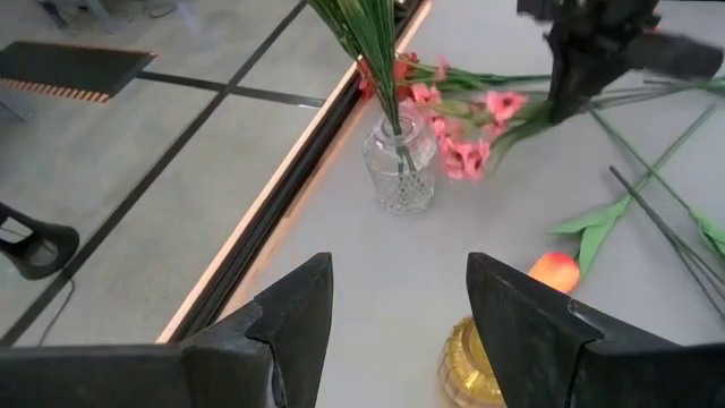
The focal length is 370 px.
Sorting objects by depth in ascending order, with depth measured from the camera, which comes last, the yellow vase or the pink blossom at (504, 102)?
the pink blossom
In the OpenGL convention, where the camera looks down the negative z axis, which object has the more negative z value, the yellow vase or the pink blossom?
the pink blossom
With y measured upward from the image's bottom edge, which of the pink blossom or the yellow vase comes first when sorting by y ascending?
the yellow vase
